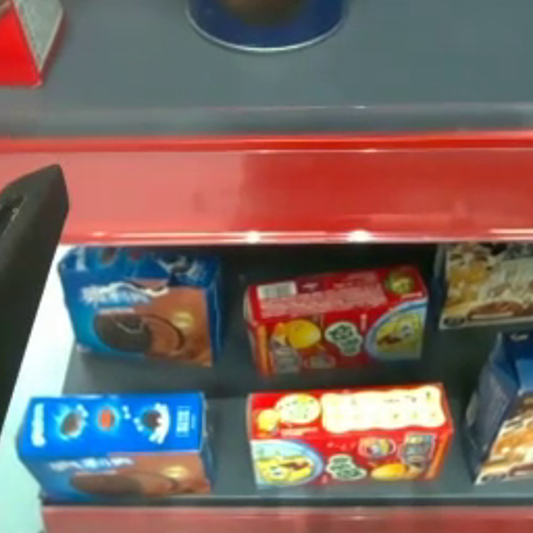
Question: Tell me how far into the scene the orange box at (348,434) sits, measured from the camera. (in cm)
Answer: 52.7 centimeters, roughly.

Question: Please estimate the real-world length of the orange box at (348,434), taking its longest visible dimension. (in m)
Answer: I'd put the orange box at (348,434) at 0.155 meters.

